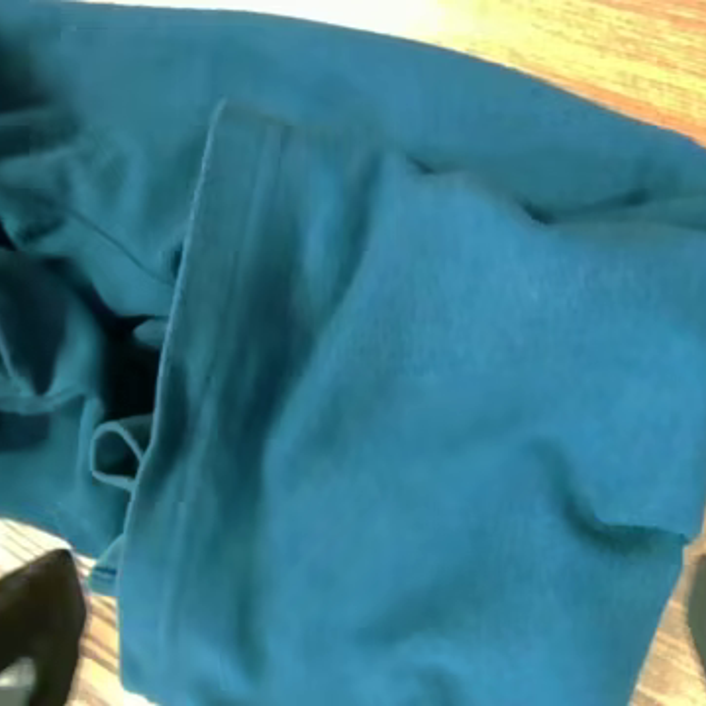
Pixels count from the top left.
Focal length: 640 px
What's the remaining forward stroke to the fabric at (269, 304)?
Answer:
12.8 centimetres more.
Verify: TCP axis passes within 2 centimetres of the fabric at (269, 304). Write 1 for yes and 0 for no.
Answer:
0
